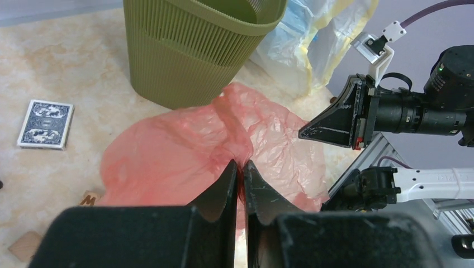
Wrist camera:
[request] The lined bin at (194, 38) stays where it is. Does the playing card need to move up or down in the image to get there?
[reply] up
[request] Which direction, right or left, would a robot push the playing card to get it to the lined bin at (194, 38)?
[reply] right
